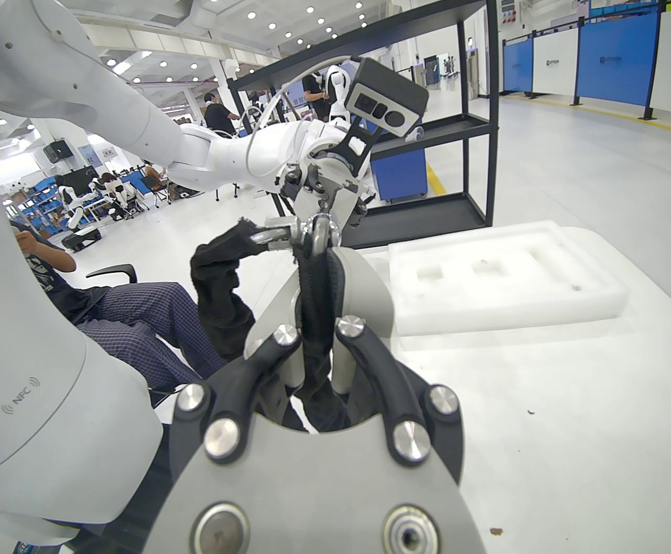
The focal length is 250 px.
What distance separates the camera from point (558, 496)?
19.1 centimetres

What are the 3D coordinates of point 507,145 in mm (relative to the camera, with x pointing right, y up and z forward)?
(1961, 1256, 2456)

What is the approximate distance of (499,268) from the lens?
38.2cm

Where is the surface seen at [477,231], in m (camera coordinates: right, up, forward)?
(0.297, 0.064, 0.457)

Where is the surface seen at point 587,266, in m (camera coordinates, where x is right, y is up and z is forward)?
(0.382, -0.002, 0.322)

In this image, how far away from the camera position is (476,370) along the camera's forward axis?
30.8 centimetres

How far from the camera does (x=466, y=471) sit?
0.763 feet

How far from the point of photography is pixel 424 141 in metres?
0.771

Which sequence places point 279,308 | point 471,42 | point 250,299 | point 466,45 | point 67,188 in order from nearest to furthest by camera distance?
point 279,308 → point 466,45 → point 250,299 → point 471,42 → point 67,188

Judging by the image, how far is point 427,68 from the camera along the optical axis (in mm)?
4149

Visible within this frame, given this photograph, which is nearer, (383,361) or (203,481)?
(203,481)

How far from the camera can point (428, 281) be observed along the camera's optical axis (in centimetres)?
41.1

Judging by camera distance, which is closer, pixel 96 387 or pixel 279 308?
pixel 279 308

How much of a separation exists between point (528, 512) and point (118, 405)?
46.8cm

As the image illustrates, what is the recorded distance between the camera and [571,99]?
95.72 inches

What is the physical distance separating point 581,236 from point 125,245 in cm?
434.2

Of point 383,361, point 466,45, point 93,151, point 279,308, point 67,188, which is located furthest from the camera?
point 93,151

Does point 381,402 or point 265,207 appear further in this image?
point 265,207

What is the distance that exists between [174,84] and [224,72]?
41.98 inches

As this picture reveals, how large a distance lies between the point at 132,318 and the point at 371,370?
1.115 m

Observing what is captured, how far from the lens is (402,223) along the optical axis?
3.376ft

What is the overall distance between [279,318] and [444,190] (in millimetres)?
2067

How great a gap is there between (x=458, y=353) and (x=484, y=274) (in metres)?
0.137
